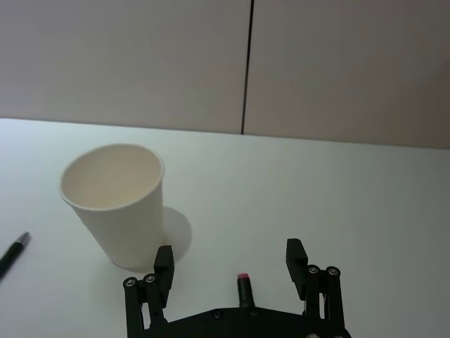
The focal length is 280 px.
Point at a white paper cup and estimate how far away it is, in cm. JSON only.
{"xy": [111, 186], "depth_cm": 29.0}
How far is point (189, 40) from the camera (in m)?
0.39
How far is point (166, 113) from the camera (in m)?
0.48
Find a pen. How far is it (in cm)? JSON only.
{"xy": [17, 246], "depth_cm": 30.9}
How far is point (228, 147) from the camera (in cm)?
45.9
